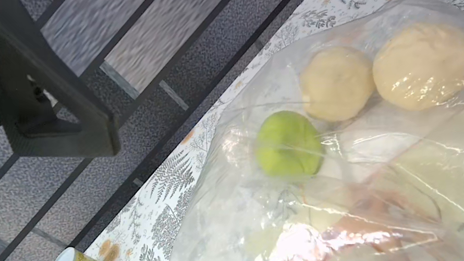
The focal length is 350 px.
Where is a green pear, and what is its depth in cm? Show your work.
Position in the image: (289, 148)
Endpoints: (289, 110), (289, 176)
Size in pixels = 176 − 110 = 66 px
Real size ≈ 7.0 cm
Depth = focal length × real size ÷ size in pixels = 350 × 7.0 ÷ 66 = 37.1 cm
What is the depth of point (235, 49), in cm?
68.9
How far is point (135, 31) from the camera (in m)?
0.60
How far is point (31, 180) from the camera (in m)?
0.62
